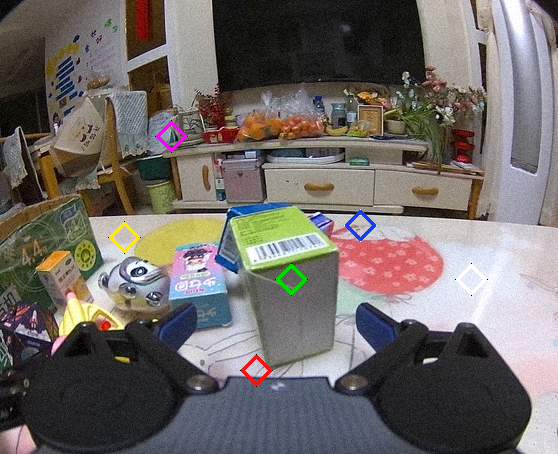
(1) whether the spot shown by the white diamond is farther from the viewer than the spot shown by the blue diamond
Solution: no
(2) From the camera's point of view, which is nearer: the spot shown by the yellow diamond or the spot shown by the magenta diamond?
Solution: spot shown by the yellow diamond
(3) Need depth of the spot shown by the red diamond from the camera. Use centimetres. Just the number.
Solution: 15.4
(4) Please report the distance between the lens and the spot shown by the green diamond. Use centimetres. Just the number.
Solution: 12.7
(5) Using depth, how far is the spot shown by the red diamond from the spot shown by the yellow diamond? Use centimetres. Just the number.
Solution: 31.5
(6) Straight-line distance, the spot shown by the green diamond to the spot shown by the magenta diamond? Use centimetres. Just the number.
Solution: 155.2
